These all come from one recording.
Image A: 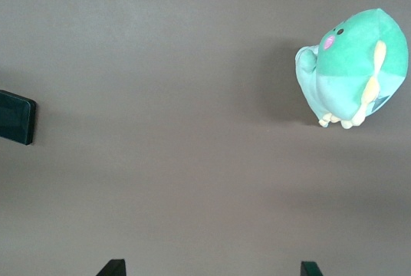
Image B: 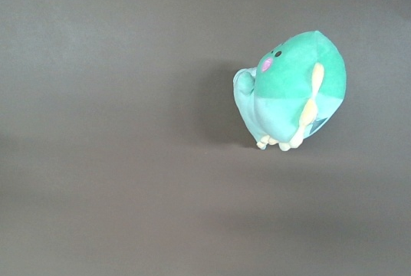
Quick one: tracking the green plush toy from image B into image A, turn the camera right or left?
Right
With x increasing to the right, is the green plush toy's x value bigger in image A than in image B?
Yes
